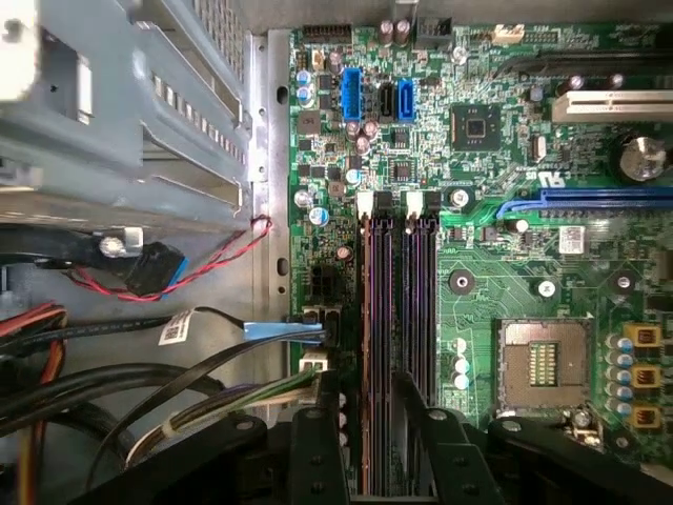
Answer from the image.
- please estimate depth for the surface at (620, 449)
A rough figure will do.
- The surface at (620, 449) sits about 193 millimeters away.
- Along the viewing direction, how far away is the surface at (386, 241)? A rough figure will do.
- Approximately 187 millimeters.
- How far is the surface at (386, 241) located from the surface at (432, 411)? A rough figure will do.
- roughly 86 millimeters
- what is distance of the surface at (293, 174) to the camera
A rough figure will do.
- The surface at (293, 174) sits about 194 millimeters away.
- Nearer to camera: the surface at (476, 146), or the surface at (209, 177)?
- Should be the surface at (209, 177).
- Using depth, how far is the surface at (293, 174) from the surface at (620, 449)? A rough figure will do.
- Around 201 millimeters, point to point.
